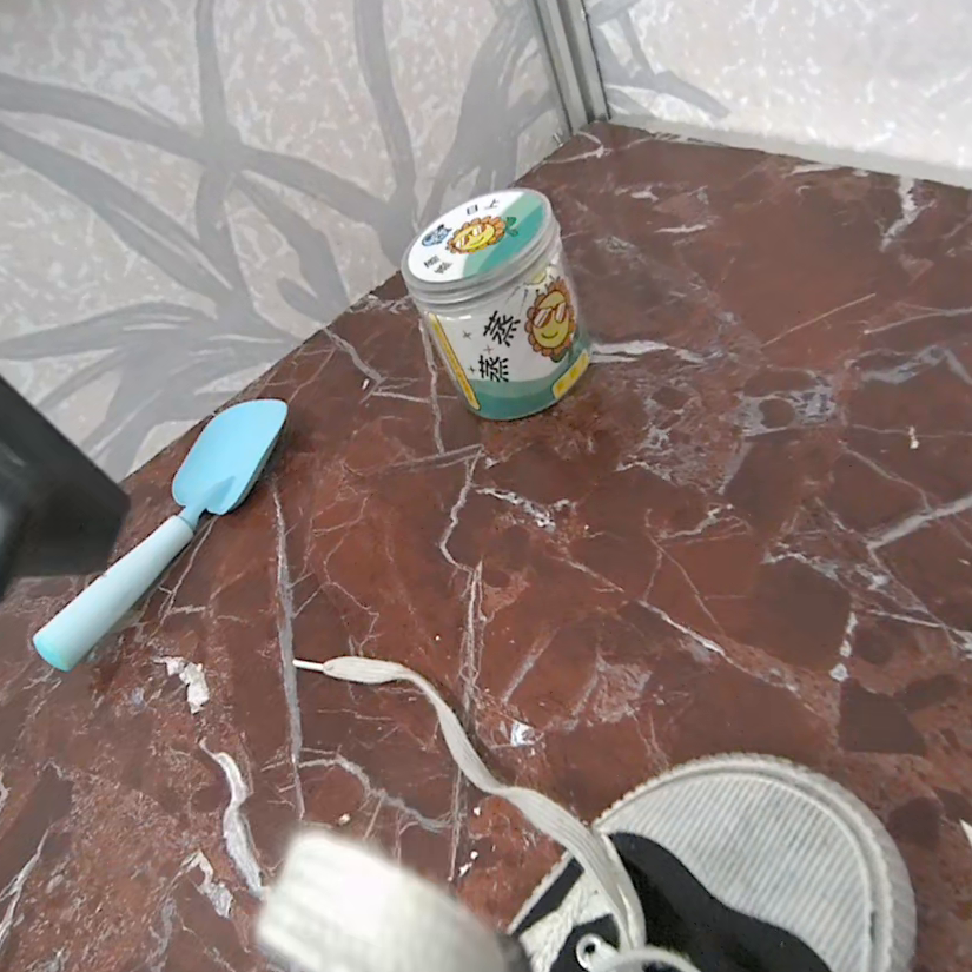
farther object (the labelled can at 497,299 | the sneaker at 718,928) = the labelled can
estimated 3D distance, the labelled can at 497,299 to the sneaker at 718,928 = 28.0 cm
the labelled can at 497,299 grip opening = 7.8 cm
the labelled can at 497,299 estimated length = 11.2 cm
